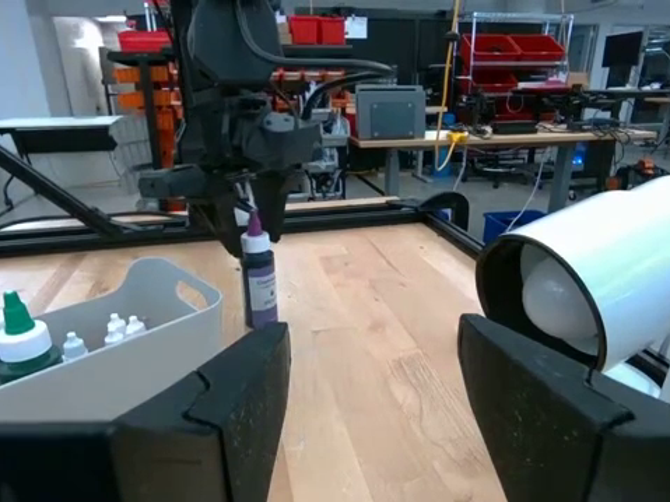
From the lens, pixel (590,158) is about 307.0 cm away.
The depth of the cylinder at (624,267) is 26.0 cm.
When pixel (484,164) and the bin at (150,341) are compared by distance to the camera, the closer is the bin at (150,341).
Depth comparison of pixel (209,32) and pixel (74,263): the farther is pixel (74,263).
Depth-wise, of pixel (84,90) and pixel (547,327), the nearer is pixel (547,327).
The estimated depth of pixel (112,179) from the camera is 251.8 cm.
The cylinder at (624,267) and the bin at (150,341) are 29.0 cm apart.
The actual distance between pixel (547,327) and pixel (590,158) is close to 328.0 cm.
